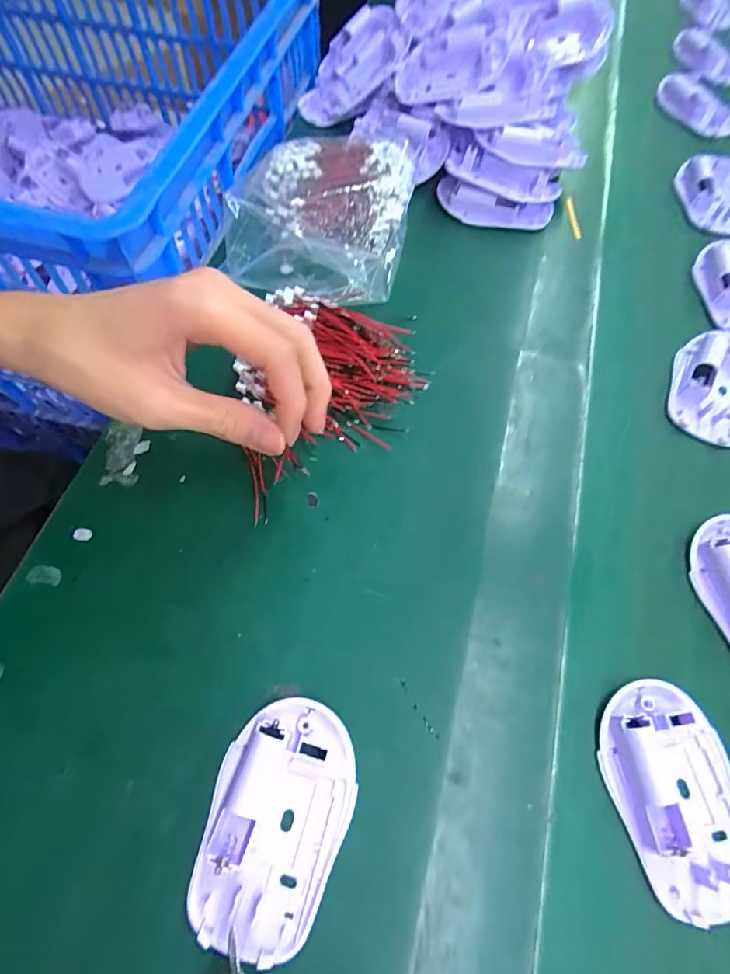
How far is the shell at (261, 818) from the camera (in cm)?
21.6
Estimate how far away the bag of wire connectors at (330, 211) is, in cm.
36.7
